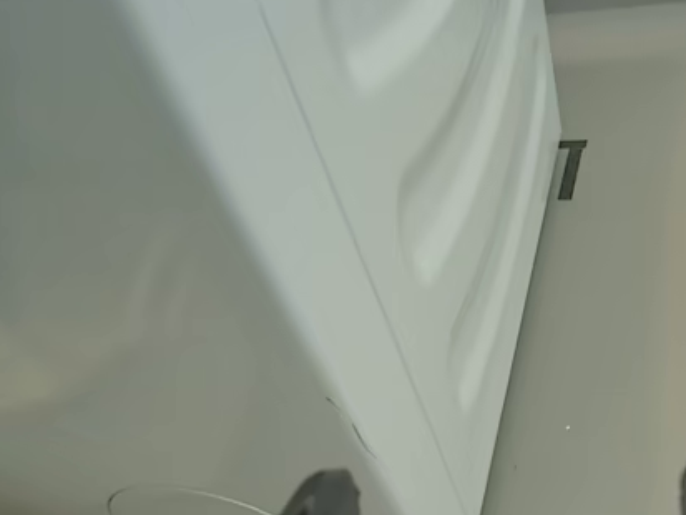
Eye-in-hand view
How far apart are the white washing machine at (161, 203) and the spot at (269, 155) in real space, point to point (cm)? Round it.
3 cm
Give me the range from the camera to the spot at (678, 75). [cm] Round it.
74 cm
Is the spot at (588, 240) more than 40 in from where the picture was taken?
Nope
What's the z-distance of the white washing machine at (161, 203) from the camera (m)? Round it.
0.24 m
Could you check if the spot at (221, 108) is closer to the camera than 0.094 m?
Nope
